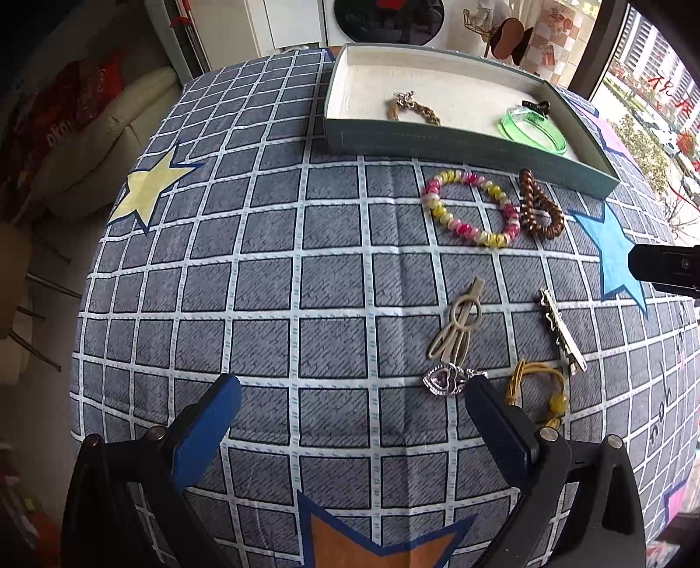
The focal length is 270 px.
**Question:** Would you say the beige hair clip at (455,323) sits under 20 cm away from the camera?
**Answer:** Yes.

**Question:** How far from the camera would you say the silver heart charm at (446,380) is? Roughly is fine.
**Answer:** The silver heart charm at (446,380) sits about 14 cm away.

**Question:** How far is the shallow cream-lined tray at (473,146) from me, looking through this camera? Roughly is fine.
**Answer:** About 17 cm from the camera.

**Question:** Is the gap between the camera and the grey checked cloth at (262,261) smaller than 20 cm?
**Answer:** Yes.

**Question:** Depth of the spot at pixel (290,495) from the viewer? Roughly is fine.
**Answer:** Maybe 12 cm.

**Question:** depth from camera for the silver barrette at (561,331)
Roughly is fine.
**Answer:** 14 cm or so.

**Question:** How far from the camera would you say the spot at pixel (263,430) is? Roughly is fine.
**Answer:** Maybe 13 cm.

**Question:** Checking: how far is the spot at pixel (440,460) from my camera right now? Roughly is fine.
**Answer:** Approximately 12 cm.

